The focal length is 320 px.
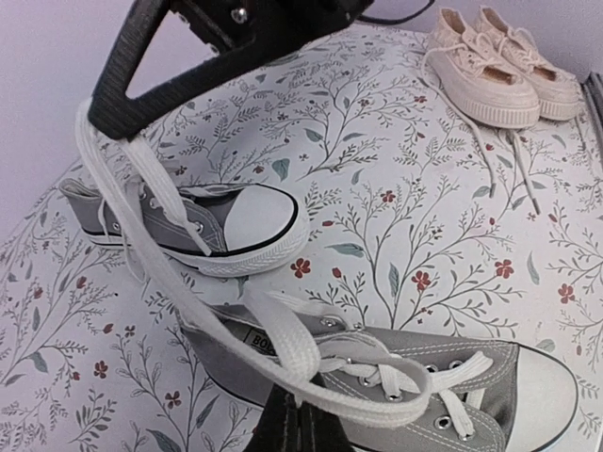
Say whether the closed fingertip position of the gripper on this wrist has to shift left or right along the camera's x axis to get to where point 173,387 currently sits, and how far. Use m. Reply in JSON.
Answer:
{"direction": "left", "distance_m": 0.094}

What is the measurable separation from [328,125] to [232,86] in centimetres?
20.3

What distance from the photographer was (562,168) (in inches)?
10.77

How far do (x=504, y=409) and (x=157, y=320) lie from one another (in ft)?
0.848

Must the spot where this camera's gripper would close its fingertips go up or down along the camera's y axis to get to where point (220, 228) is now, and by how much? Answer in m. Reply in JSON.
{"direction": "up", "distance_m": 0.047}

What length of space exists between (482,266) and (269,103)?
1.091 ft

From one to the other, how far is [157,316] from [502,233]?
0.307 meters

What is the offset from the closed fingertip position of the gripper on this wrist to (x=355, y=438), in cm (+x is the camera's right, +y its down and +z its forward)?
(3.0, 6.5, 5.1)

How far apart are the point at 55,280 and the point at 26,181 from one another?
0.669 feet

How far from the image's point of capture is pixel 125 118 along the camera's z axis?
3.81 inches

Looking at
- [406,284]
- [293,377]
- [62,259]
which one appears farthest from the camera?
[62,259]

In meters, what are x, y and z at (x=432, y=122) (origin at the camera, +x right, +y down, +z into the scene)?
(0.159, -0.116, 0.345)

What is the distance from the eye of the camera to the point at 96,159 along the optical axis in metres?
0.098

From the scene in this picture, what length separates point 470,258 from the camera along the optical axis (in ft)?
0.771

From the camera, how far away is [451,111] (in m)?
0.354

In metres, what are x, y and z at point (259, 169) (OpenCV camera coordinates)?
(-0.042, -0.056, 0.337)

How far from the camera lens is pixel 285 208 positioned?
0.242m

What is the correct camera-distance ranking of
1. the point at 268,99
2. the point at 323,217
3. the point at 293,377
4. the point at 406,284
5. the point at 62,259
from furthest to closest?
the point at 268,99 > the point at 62,259 > the point at 323,217 > the point at 406,284 > the point at 293,377

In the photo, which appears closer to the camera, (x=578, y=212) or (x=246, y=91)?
(x=578, y=212)

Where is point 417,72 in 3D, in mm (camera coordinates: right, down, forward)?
(179, -224, 424)

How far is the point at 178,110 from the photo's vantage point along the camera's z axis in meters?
0.456

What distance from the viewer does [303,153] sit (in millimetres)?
342

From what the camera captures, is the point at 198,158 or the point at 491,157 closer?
the point at 491,157

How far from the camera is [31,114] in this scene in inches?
13.43

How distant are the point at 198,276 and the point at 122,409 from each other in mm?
133

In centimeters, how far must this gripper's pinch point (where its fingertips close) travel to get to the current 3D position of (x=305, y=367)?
0.6

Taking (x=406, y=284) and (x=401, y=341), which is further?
(x=406, y=284)
